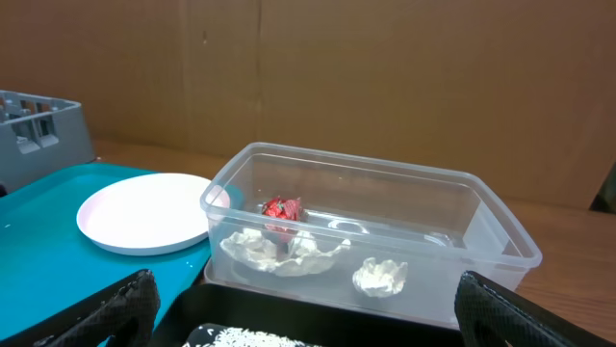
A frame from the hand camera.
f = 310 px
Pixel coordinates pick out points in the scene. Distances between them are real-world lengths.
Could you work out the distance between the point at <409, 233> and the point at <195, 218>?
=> Approx. 30.4cm.
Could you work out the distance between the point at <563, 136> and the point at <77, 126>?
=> Approx. 85.4cm.
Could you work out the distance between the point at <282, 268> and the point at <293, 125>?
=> Approx. 35.3cm.
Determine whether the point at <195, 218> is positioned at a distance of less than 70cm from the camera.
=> Yes.
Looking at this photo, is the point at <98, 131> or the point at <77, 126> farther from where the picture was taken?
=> The point at <98, 131>.
